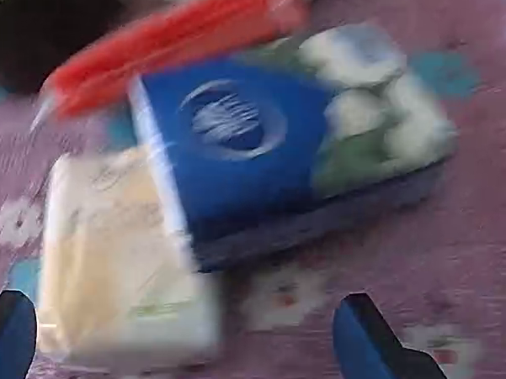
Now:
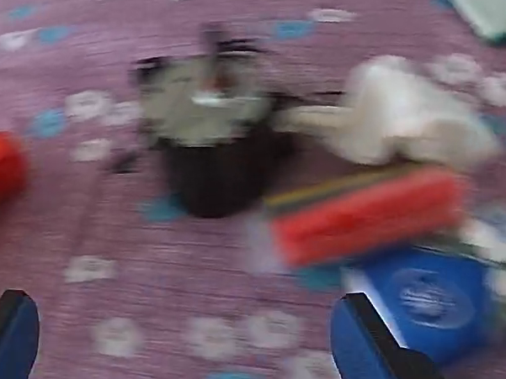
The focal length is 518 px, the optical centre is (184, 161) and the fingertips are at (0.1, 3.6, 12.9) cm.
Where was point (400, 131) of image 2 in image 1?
out of view
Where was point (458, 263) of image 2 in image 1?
[274, 74]
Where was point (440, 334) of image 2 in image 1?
[247, 164]
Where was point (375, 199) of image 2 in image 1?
[169, 18]
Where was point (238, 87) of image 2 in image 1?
out of view
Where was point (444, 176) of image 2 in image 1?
out of view
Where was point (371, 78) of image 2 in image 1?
out of view
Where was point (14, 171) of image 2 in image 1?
out of view
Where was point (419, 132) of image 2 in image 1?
out of view
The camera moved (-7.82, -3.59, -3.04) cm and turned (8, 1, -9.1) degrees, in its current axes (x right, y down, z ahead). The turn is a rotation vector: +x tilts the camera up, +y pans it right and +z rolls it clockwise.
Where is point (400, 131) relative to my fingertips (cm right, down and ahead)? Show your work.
In image 1: out of view, so can't triangulate
Estimated depth ≈ 20.5 cm
Right of the camera ≈ 9.1 cm
Down from the camera ≈ -1.3 cm
Offset = (right, down, depth) - fingertips = (9.1, -1.3, 20.5) - (0.1, 3.6, 12.9) = (9.0, -4.9, 7.6) cm
Is that point where the fingertips would close? no
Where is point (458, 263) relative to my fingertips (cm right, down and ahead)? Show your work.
In image 1: (274, 74)
Lens distortion: too large to triangulate
Estimated depth ≈ 17.0 cm
Right of the camera ≈ 10.2 cm
Down from the camera ≈ 3.8 cm
Offset = (right, down, depth) - fingertips = (10.2, 3.8, 17.0) - (0.1, 3.6, 12.9) = (10.1, 0.2, 4.1) cm
Is that point where the fingertips would close? no
